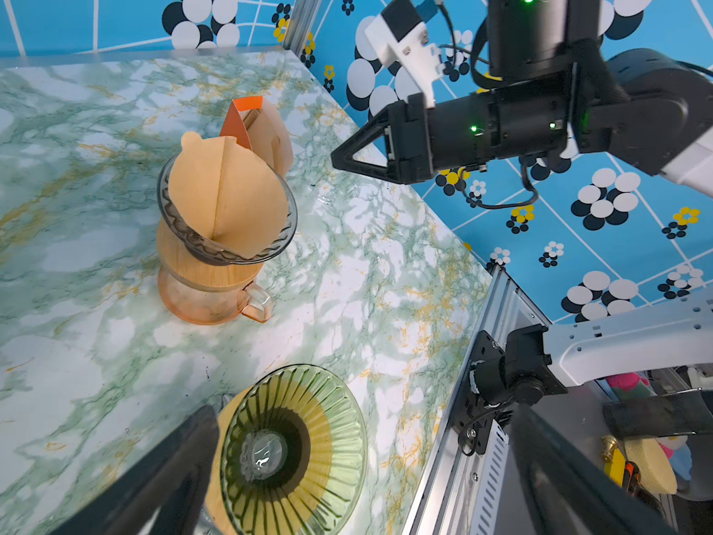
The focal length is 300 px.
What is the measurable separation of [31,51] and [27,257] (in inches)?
11.92

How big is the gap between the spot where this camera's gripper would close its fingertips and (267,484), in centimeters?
19.1

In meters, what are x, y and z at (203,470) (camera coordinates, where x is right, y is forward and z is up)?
(-0.046, 0.095, -0.056)

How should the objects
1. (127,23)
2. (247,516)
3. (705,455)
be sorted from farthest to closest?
(705,455), (127,23), (247,516)

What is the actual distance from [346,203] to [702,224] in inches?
24.67

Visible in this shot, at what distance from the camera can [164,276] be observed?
1.059 feet

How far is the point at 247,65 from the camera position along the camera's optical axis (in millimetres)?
588

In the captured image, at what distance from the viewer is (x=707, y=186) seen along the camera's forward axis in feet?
0.680

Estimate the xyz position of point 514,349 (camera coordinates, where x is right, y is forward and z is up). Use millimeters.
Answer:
(236, 451, -113)

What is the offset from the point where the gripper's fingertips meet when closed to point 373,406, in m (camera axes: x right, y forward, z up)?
(0.024, 0.321, -0.129)

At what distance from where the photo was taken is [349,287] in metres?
0.481

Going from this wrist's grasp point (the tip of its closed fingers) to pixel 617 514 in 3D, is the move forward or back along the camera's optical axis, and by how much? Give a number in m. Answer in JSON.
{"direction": "back", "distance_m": 0.037}

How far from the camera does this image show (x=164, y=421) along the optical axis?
0.301 m

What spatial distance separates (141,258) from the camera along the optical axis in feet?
1.142

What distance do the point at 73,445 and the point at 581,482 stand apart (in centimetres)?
36.0

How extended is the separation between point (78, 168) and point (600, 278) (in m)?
0.908

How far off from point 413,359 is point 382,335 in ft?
0.205

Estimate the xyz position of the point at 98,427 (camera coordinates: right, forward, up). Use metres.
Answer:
(-0.226, 0.277, -0.130)

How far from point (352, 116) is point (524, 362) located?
0.637m

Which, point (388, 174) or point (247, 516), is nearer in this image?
point (247, 516)

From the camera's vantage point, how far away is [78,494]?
258 mm

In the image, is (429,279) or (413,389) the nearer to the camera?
(413,389)

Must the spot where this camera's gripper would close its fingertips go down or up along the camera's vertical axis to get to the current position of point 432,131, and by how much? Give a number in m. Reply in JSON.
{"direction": "up", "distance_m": 0.155}

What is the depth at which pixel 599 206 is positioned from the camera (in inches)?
22.52

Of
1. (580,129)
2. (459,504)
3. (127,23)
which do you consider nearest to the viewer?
(580,129)

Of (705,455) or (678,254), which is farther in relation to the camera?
(705,455)

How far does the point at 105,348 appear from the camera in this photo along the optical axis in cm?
30.1
